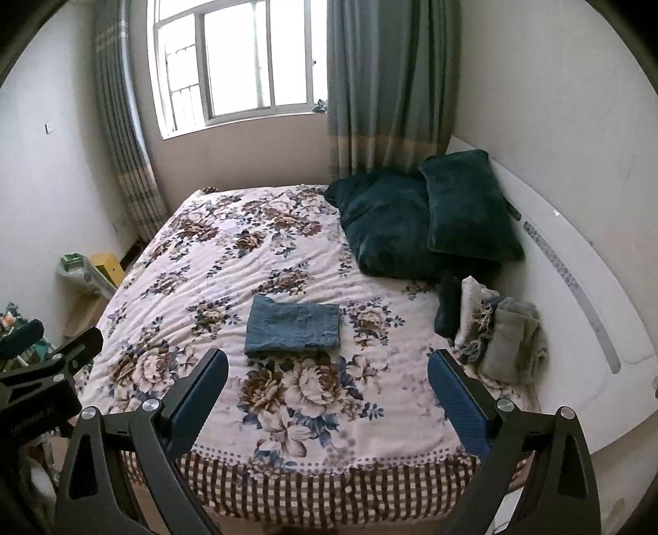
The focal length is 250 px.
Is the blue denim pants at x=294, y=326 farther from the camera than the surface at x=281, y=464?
Yes

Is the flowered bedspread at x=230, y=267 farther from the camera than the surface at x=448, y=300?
Yes

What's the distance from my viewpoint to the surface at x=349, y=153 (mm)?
Approximately 1703 mm

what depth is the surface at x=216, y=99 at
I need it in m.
Approximately 1.603 m

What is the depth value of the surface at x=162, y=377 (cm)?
Approximately 72.2 cm

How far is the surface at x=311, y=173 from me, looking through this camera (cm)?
Approximately 191.7 cm

